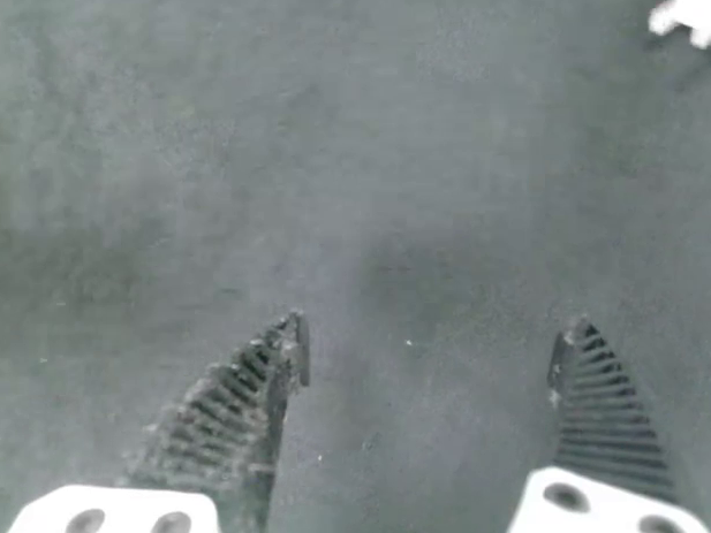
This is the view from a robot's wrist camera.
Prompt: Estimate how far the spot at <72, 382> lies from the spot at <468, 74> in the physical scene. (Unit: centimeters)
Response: 14.1 cm

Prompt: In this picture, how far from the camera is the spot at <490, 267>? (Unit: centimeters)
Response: 15.6 cm

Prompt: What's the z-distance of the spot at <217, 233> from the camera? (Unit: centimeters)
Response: 14.6 cm

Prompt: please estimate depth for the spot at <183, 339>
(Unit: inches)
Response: 5.9 in

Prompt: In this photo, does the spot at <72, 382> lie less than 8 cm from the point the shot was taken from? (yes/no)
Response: No

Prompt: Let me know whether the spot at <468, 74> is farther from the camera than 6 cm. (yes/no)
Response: Yes

